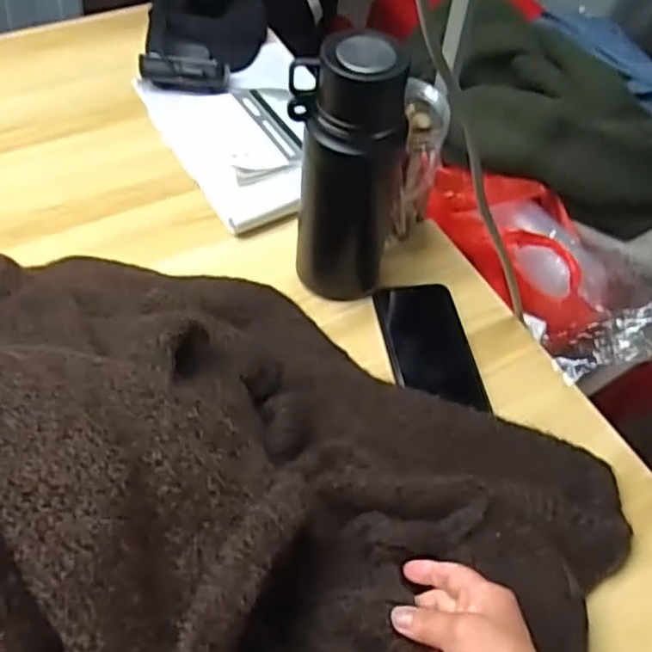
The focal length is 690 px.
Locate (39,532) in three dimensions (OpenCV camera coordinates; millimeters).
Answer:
(-146, 105, 350)

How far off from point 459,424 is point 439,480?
0.224 ft

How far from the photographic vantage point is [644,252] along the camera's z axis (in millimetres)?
823

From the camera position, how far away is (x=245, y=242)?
27.87 inches

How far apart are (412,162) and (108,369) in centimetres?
37.0

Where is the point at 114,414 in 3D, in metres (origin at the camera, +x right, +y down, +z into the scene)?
(-0.118, 0.049, 0.385)

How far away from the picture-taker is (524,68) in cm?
88.4

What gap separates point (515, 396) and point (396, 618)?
24.8 cm

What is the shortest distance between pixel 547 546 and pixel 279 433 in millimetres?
210

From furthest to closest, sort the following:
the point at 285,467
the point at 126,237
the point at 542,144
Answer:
the point at 542,144 > the point at 126,237 > the point at 285,467

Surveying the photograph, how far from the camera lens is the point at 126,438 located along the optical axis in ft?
1.245

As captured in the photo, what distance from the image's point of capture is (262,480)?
409 mm

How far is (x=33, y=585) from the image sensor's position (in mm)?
345

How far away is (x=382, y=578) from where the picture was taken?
1.559 ft

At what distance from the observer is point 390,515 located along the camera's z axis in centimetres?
49.8

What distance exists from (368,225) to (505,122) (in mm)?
266

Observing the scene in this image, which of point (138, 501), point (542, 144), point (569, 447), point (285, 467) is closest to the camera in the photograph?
point (138, 501)

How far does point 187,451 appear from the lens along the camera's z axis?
1.287 feet

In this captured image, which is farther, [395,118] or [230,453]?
[395,118]

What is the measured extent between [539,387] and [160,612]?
1.260 ft

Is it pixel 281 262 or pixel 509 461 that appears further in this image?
pixel 281 262

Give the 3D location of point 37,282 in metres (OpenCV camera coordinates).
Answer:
(-0.219, -0.033, 0.523)

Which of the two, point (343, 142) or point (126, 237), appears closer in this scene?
point (343, 142)
